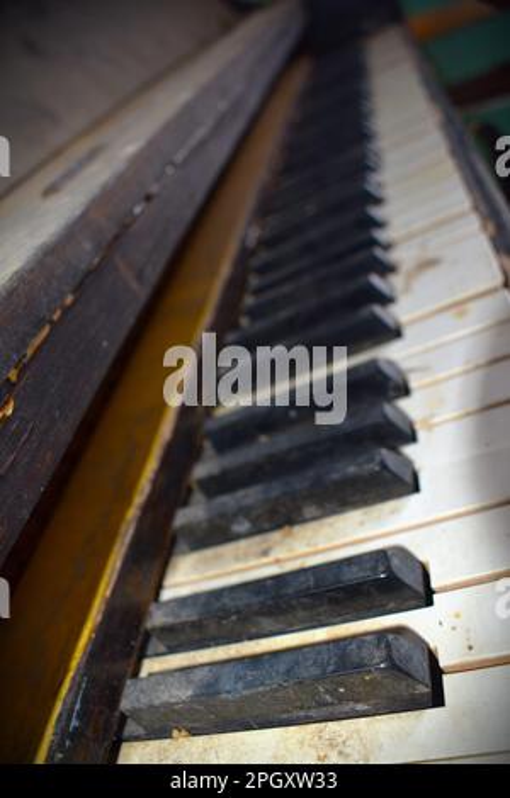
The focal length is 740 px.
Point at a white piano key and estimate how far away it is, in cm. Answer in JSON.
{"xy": [446, 277], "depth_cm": 32.5}
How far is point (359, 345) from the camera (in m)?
0.328
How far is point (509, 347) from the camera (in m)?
0.274
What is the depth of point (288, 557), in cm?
26.4
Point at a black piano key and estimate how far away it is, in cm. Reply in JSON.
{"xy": [286, 688], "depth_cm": 21.9}
